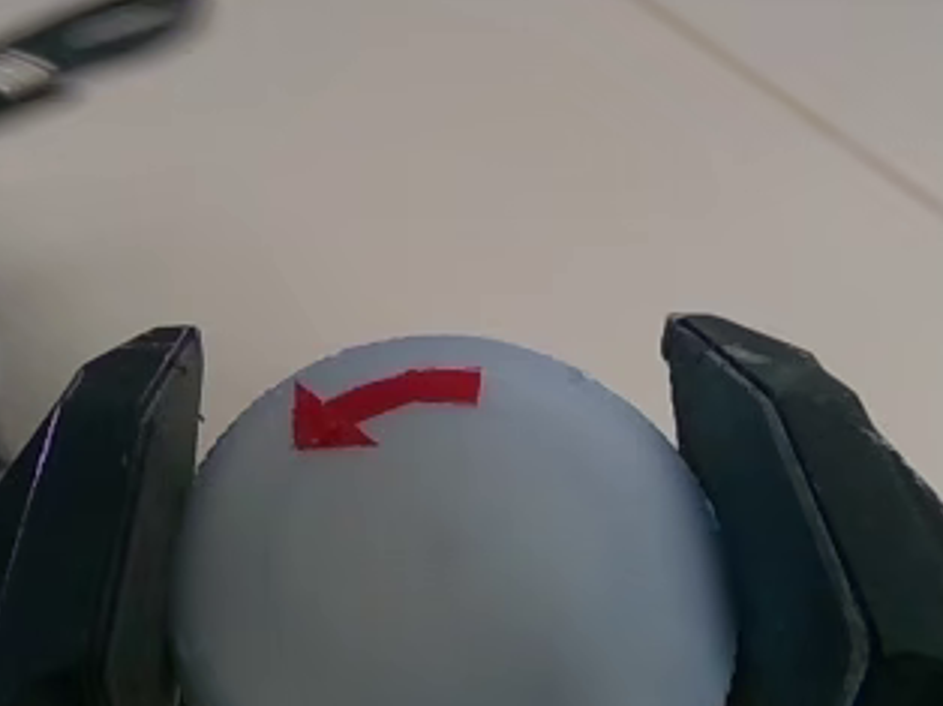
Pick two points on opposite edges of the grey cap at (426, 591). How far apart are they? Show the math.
Real size ~ 4.7 cm
Edge pixels: (175, 591), (725, 591)
Apparent size = 725 - 175 = 550 px
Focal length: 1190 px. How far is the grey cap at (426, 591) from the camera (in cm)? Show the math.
Distance = focal length * real size / apparent size = 1190 * 4.7 / 550 = 10.2 cm
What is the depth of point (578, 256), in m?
0.498
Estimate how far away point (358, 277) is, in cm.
48.9
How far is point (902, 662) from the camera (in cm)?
7.9
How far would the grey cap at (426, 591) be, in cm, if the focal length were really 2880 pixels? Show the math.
Distance = focal length * real size / apparent size = 2880 * 4.7 / 550 = 24.6 cm
